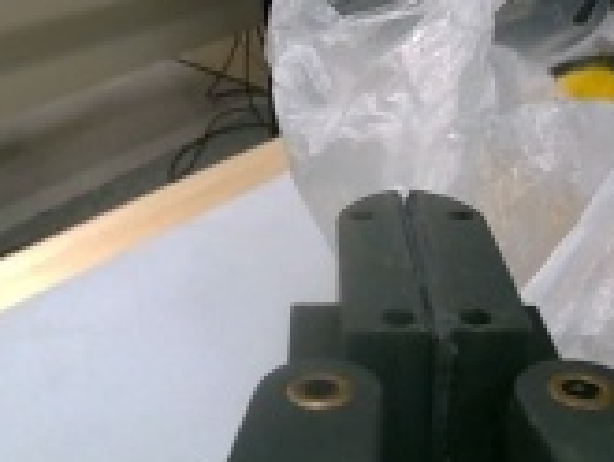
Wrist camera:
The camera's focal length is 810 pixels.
Input: Can you tell how far pixel (385, 277) is from the camera?
Output: 9.3 cm.
Input: Depth of pixel (195, 76) from the viewer?
Output: 246.9 cm.
Input: How far from the camera would you say pixel (150, 5) is?
Output: 183.1 cm.
Input: i need the depth for pixel (426, 296)
Output: 9.0 cm.
Input: Find out if pixel (228, 27) is farther than 400 cm from the camera
True or false?
Output: False.
Input: Which is at a greater distance from the camera, pixel (228, 169) or pixel (1, 288)?
Output: Pixel (228, 169).
